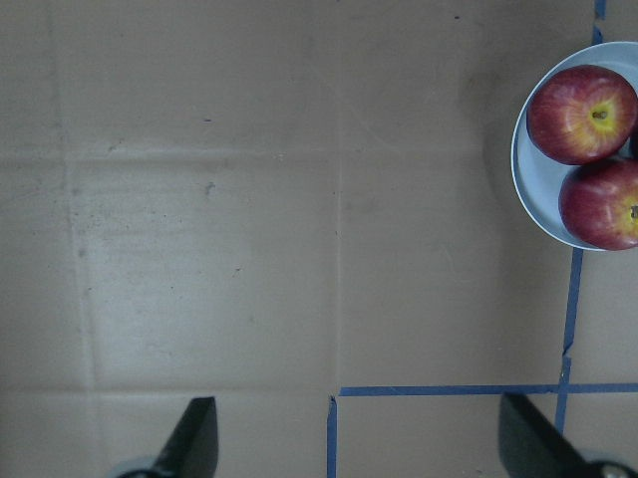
How far left or right, up or down, and forward or back must the fingertips move to reach the plate seen at x=536, y=174?
Right: 18.7 centimeters, up: 8.7 centimeters, forward: 28.1 centimeters.

